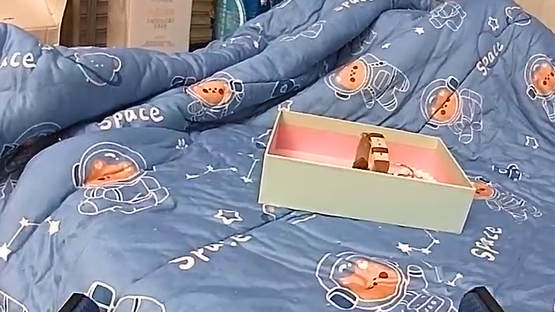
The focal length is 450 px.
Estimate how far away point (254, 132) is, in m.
0.572
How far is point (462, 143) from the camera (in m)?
0.614
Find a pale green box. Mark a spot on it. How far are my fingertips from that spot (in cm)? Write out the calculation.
Where the fingertips would meet: pixel (280, 282), depth ≈ 13.1 cm
Pale green box: pixel (308, 176), depth ≈ 39.7 cm
Forward = object depth - fingertip depth = 39.7 - 13.1 = 26.6 cm
Right of the fingertips ≈ 2.4 cm
Down from the fingertips ≈ -2.5 cm
Total distance = sqrt(forward^2 + right^2 + down^2) = sqrt(26.6^2 + 2.4^2 + (-2.5)^2) = 26.8 cm
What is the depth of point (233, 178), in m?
0.435
